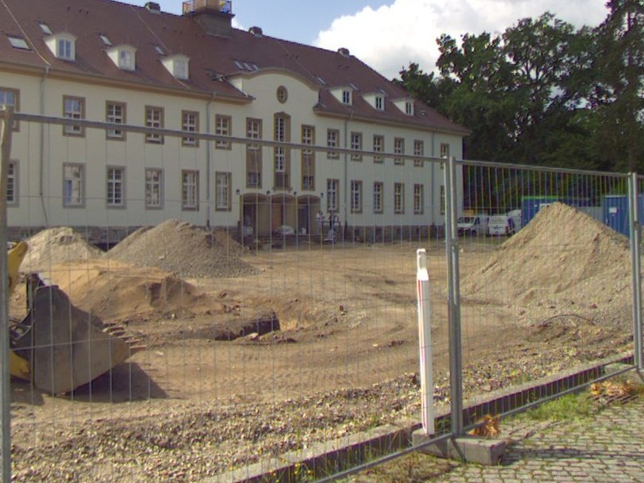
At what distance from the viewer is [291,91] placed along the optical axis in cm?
5694

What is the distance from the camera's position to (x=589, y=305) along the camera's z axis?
642 inches

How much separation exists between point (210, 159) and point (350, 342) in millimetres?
40581

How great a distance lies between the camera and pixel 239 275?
2640 centimetres

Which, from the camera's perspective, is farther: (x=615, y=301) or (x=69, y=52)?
(x=69, y=52)

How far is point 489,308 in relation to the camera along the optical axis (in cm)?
1662

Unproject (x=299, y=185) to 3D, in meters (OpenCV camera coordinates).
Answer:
(-1.75, -3.92, 57.81)

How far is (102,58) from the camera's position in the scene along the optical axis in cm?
4541

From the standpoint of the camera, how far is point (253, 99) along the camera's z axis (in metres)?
53.8

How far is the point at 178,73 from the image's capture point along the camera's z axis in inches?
1961

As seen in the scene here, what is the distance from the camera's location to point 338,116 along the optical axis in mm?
61241

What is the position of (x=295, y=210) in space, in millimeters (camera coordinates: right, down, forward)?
(-2073, -2162, 57357)

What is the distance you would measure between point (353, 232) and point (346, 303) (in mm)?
44815

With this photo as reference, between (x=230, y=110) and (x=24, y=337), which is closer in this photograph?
(x=24, y=337)

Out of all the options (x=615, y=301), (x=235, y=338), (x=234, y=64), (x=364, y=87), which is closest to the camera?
(x=235, y=338)

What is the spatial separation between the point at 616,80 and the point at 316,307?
209 ft

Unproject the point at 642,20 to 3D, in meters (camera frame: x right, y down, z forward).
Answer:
(26.51, -18.08, 71.49)

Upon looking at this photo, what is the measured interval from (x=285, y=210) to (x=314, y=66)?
14.9m

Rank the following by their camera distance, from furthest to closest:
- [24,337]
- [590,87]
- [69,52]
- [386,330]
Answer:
[590,87]
[69,52]
[386,330]
[24,337]

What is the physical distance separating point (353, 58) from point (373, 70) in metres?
2.16

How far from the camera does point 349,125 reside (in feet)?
204

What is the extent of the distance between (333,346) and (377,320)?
381 cm

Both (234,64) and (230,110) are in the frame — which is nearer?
(230,110)
